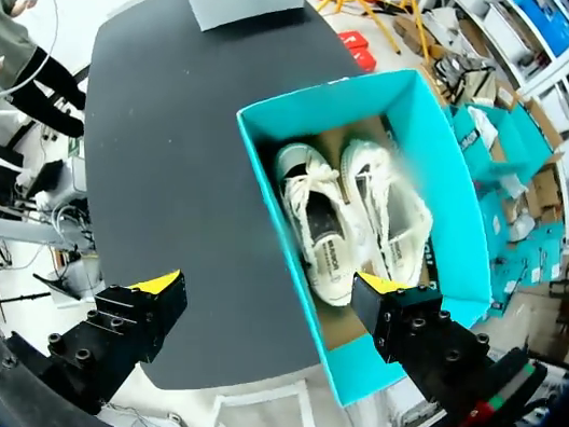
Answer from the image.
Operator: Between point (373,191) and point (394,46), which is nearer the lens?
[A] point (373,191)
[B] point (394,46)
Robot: A
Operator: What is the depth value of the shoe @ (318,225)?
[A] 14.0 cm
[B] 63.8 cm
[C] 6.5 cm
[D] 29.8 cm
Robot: D
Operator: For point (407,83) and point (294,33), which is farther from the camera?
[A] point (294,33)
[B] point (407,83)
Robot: A
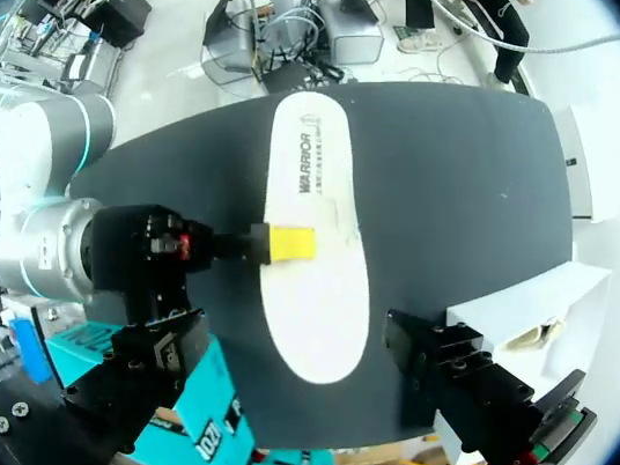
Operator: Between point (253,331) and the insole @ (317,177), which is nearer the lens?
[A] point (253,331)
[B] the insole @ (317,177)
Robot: B
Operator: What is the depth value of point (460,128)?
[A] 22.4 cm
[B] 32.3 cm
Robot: B
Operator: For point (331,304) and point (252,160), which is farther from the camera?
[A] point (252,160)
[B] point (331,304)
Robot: A
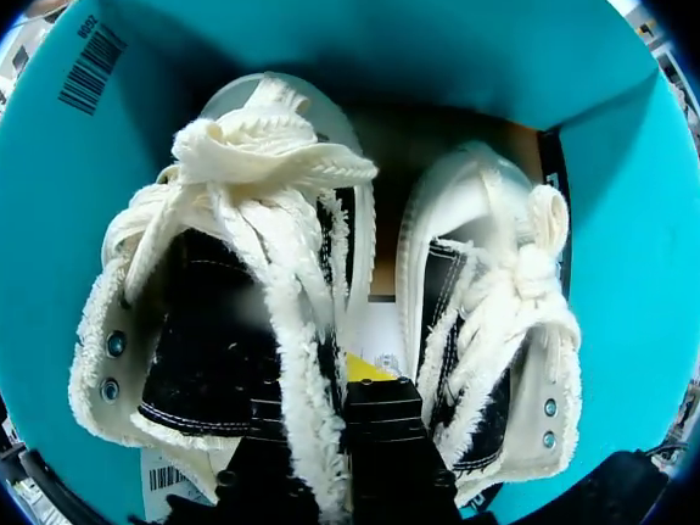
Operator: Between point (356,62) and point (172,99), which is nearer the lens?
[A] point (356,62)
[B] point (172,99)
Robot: B
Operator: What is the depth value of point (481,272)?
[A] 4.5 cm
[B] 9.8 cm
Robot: B
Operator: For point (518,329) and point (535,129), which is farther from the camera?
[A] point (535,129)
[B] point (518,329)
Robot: A
